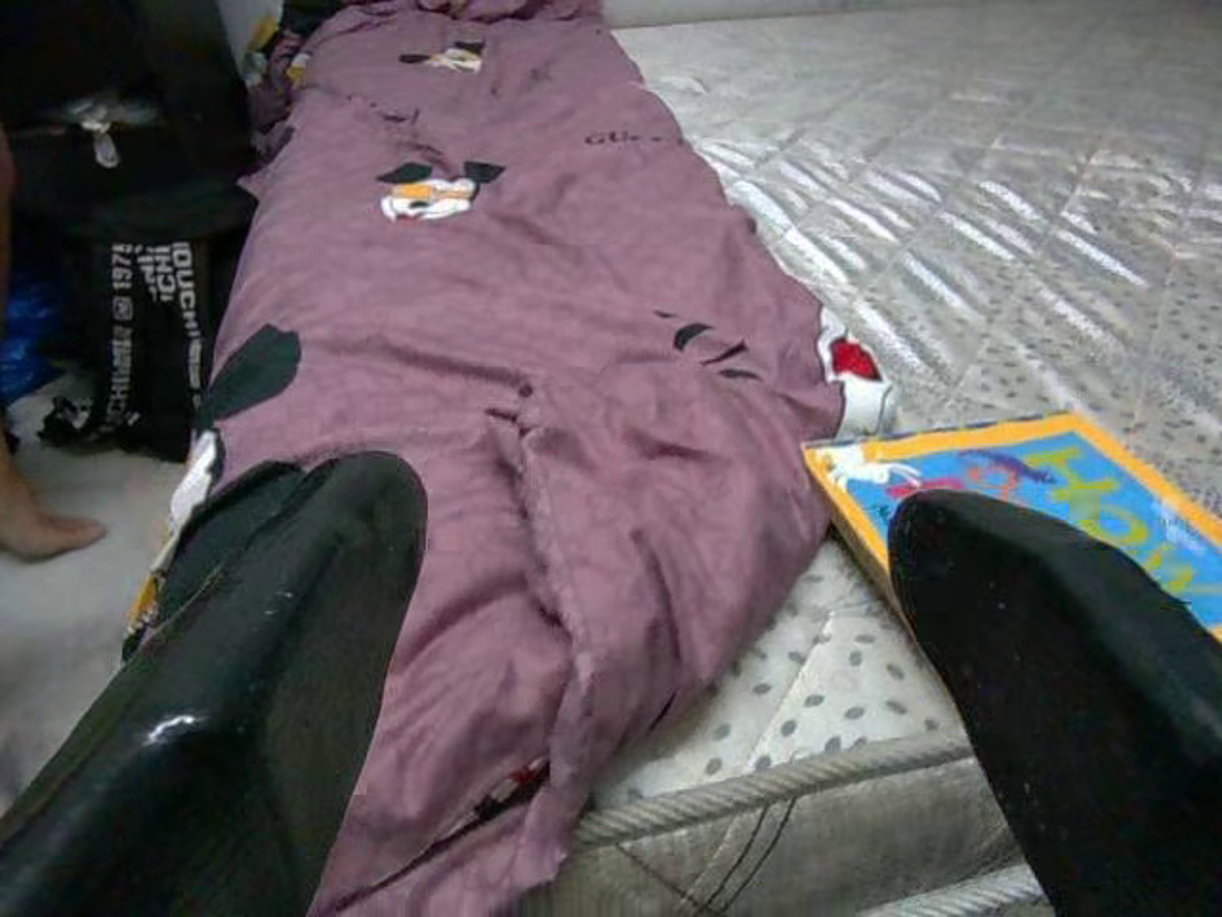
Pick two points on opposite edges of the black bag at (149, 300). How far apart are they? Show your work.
True size ≈ 34.4 cm
Endpoints: (130, 450), (164, 192)
Size in the image = √((164 − 130)² + (450 − 192)²) = 260 px
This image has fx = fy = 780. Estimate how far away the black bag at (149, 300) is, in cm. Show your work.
Distance from the camera = focal length × true size ÷ size in the image = 780 × 34.4 ÷ 260 = 103.2 cm
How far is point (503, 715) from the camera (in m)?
0.255
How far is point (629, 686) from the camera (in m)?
0.261
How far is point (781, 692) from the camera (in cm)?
31.7
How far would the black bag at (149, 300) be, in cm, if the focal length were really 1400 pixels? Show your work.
Distance from the camera = focal length × true size ÷ size in the image = 1400 × 34.4 ÷ 260 = 185.2 cm
